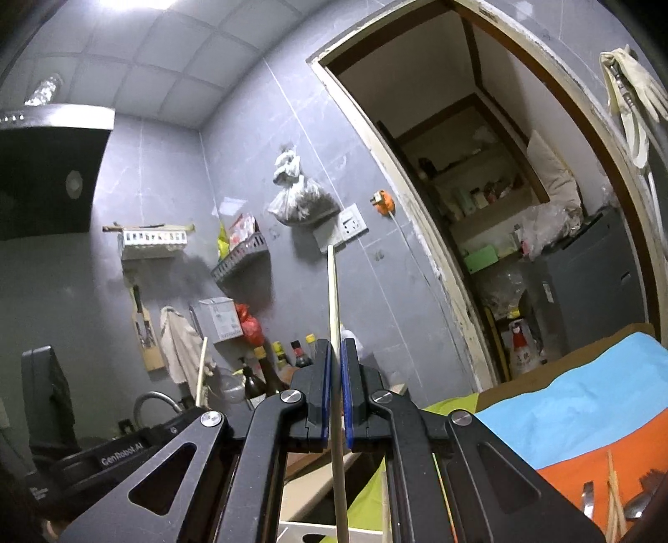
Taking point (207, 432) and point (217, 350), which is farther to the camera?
point (217, 350)

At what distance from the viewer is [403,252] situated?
0.683m

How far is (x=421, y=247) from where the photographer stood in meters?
0.656

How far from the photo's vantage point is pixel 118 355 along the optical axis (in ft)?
1.817

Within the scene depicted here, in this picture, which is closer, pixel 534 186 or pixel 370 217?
pixel 370 217

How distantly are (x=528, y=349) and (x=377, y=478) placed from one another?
1449 mm

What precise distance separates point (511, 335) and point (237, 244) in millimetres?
1656

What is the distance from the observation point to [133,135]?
0.835 m

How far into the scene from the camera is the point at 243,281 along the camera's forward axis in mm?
1034

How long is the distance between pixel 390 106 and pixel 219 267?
69.36 inches

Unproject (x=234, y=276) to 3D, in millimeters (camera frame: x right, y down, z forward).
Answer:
(-402, -9, 1008)

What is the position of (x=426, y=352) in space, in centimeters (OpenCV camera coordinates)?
(26.7, 20.5, 66.5)

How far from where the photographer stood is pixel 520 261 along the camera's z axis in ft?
3.571

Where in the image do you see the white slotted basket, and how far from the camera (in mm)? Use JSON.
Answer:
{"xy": [154, 244], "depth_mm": 697}

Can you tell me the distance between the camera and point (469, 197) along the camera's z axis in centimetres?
165.4

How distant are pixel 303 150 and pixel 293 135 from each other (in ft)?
0.305

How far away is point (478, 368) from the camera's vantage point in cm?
59.1

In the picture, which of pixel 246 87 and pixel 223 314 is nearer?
pixel 223 314
